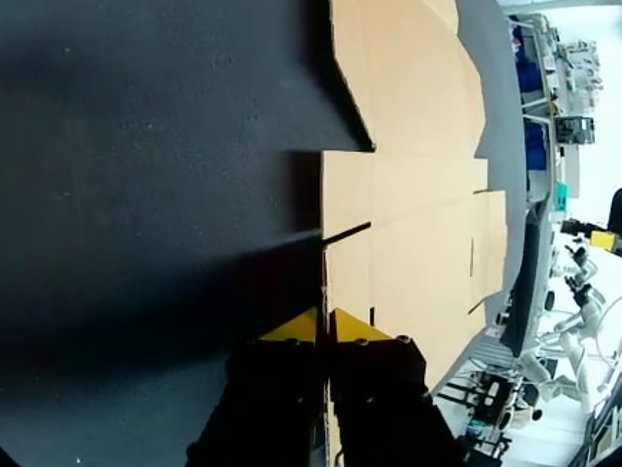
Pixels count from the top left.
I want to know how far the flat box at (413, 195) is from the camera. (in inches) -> 7.2 inches.
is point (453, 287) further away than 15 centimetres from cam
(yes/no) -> Yes.
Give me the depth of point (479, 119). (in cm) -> 27.3 centimetres.
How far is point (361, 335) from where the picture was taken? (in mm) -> 93 millimetres.
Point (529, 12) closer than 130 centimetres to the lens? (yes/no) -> No.
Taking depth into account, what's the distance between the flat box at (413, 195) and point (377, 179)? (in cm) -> 4.0 centimetres.
